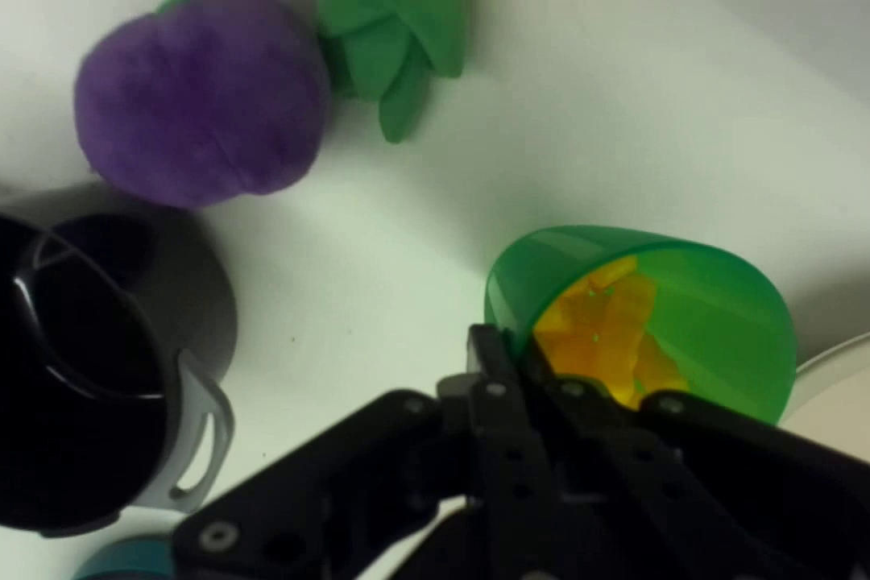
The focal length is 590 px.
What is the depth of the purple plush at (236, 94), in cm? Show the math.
True span ≈ 8.3 cm
Edges: (75, 125), (328, 78)
Span in the image = √((328 - 75)² + (125 - 78)²) = 257 px
Distance = focal length × true span / span in the image = 590 × 8.3 / 257 = 19.1 cm
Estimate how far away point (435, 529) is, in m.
0.091
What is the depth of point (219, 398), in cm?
19.9
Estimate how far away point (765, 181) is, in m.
0.235
